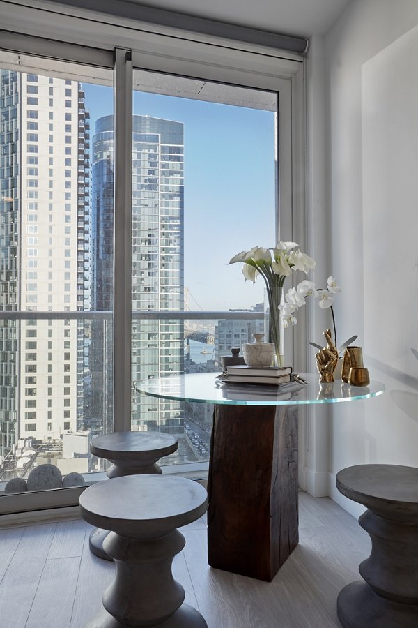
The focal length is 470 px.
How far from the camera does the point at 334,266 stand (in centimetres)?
253

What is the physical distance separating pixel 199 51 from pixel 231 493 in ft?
7.27

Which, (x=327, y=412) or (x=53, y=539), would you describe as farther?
(x=327, y=412)

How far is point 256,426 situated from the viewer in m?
1.76

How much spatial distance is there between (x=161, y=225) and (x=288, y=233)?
743 mm

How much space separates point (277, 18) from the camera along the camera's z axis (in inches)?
98.4

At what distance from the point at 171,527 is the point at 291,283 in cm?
176

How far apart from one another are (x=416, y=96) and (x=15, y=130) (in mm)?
1842

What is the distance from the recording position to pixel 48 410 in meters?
2.39

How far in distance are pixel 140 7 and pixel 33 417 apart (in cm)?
212

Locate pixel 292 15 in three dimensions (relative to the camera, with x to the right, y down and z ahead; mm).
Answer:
(434, -1553, 2473)

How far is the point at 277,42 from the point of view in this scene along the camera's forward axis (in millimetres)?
2627

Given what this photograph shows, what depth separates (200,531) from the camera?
7.11ft

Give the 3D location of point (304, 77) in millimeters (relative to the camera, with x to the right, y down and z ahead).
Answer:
(544, -1349, 2711)

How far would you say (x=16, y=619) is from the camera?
1.52 meters

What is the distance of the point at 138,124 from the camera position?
2535 millimetres

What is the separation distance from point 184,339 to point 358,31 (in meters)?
1.76

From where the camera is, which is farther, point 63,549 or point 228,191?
point 228,191

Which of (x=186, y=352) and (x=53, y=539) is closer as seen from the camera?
(x=53, y=539)

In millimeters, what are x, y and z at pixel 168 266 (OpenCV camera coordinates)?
(-218, -260, 2582)

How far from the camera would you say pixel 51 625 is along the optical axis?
148 centimetres
